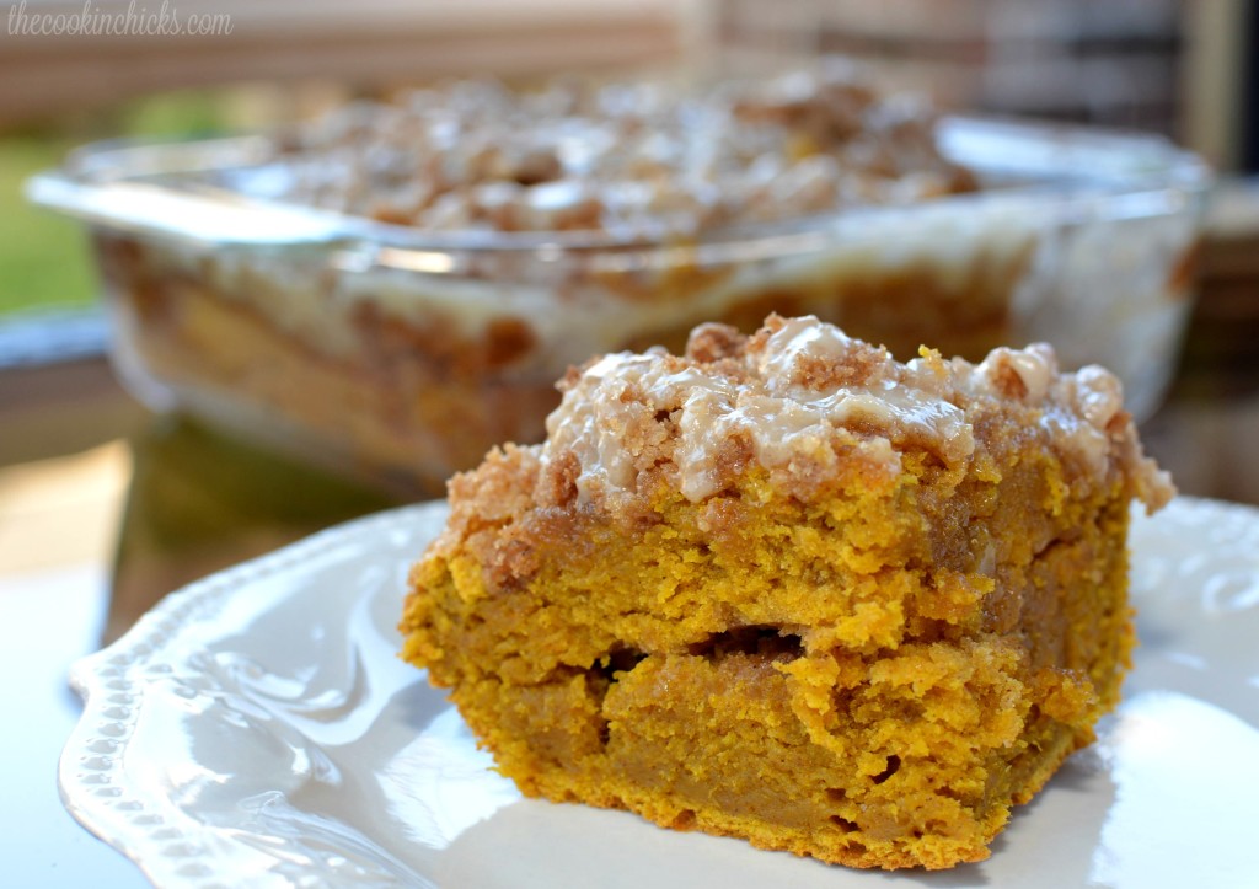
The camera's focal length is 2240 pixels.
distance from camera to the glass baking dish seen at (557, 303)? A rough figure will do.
52 centimetres
